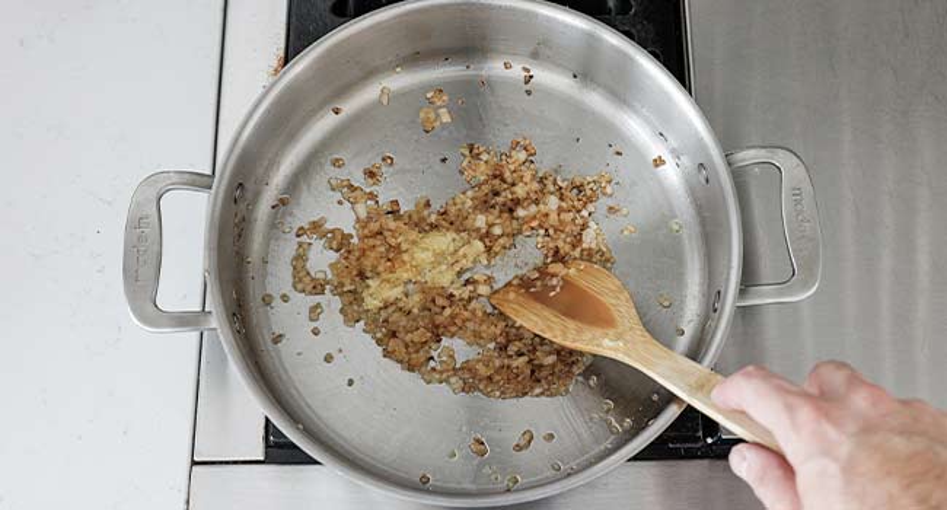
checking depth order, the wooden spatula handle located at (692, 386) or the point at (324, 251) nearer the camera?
The wooden spatula handle located at (692, 386), it seems.
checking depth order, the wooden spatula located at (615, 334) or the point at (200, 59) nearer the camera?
The wooden spatula located at (615, 334), it seems.
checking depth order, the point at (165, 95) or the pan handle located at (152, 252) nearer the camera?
The pan handle located at (152, 252), it seems.
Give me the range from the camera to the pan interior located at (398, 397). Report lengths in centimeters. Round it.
I'd estimate 80 cm.
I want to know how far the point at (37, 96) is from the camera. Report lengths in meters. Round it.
0.88 m or so.
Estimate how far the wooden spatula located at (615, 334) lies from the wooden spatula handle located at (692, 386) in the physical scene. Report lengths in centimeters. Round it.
I get 7 cm.
